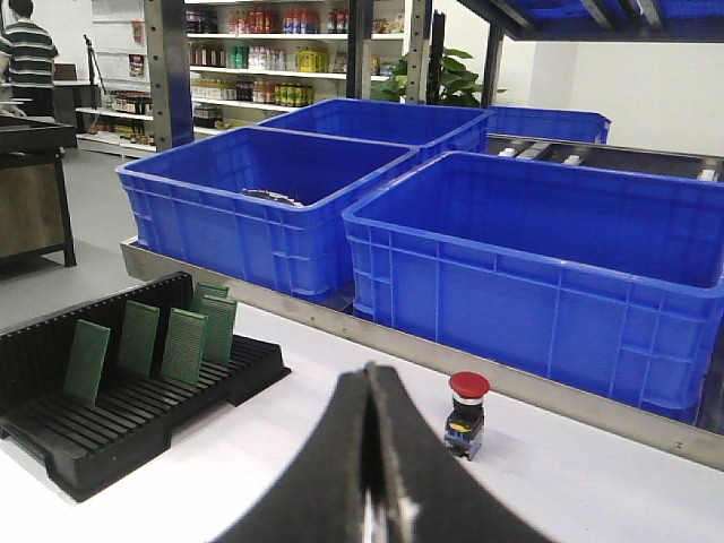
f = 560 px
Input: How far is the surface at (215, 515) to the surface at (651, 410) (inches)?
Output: 17.2 in
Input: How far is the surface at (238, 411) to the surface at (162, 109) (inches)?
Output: 30.6 in
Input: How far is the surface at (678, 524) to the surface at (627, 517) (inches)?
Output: 1.6 in
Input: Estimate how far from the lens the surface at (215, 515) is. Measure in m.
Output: 0.471 m
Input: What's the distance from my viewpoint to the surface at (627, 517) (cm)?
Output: 48.1 cm
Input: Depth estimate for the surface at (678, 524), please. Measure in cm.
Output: 47.4 cm
